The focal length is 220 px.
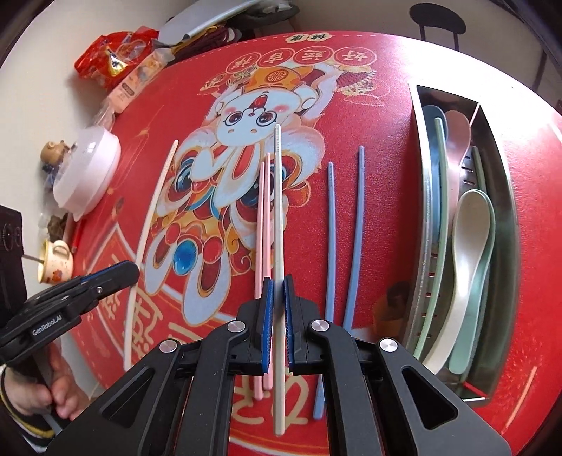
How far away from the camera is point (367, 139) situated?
19.5cm

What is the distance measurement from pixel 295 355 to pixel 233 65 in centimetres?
48.4

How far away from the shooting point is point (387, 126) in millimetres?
192

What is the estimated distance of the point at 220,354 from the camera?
6.4cm

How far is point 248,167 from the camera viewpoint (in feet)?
0.748

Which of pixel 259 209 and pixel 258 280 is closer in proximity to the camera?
pixel 258 280

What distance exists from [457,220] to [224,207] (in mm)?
216

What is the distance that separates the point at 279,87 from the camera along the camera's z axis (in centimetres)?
26.4

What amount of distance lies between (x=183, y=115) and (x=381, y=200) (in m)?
0.349

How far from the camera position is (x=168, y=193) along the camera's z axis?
26.1 centimetres

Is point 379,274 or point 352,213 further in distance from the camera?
point 352,213

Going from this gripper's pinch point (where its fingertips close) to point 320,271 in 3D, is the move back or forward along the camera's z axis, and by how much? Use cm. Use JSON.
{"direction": "forward", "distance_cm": 4.1}

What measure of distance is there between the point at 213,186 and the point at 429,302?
23.9 cm

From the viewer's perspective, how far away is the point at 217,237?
0.695 ft

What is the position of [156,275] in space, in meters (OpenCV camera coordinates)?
(-0.141, 0.049, 0.224)

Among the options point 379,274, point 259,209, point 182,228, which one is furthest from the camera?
point 182,228

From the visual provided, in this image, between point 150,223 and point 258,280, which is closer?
point 258,280

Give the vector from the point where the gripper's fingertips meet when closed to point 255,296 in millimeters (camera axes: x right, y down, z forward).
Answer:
(-19, 17, 48)

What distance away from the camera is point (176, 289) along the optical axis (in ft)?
0.686

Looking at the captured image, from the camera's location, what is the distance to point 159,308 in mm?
209

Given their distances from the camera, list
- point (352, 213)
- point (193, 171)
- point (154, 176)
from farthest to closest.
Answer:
point (154, 176)
point (193, 171)
point (352, 213)

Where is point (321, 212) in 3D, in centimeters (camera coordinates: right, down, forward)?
(3.9, -1.8, 18.6)

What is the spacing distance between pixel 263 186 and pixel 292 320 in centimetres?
15.2

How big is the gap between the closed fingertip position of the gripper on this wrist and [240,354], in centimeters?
6.3

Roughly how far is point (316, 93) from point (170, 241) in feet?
0.851

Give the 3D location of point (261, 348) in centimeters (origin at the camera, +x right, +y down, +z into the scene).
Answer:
(-0.6, 4.2, 7.1)

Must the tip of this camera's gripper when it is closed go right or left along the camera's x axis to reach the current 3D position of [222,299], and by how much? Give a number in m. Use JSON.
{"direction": "left", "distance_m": 0.051}
